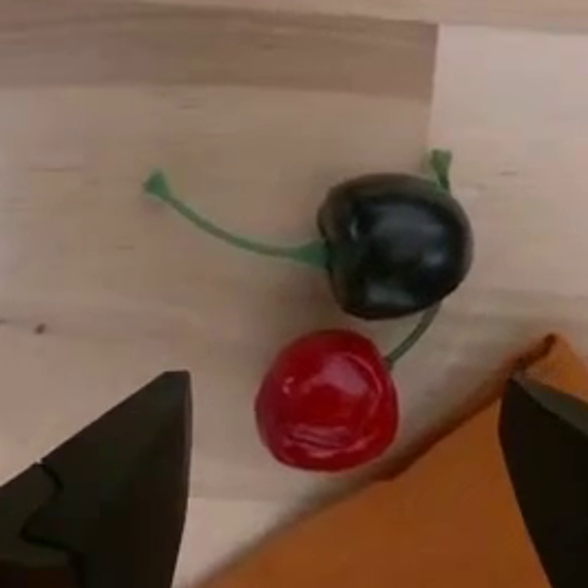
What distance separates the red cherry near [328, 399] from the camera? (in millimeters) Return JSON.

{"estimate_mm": 121}

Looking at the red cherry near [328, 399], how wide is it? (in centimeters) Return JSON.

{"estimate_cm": 2.4}

